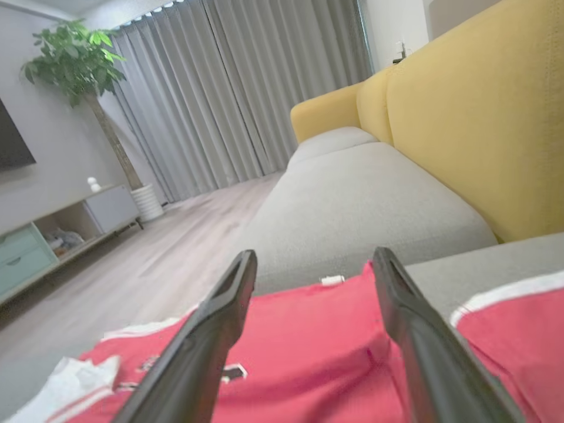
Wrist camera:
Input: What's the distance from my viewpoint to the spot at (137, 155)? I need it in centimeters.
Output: 377.6 centimeters.
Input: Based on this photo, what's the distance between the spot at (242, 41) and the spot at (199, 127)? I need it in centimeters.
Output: 108.6 centimeters.
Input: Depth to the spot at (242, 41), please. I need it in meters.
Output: 3.355 meters.
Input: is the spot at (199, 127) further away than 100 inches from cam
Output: Yep.
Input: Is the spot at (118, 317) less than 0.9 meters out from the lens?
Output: Nope.
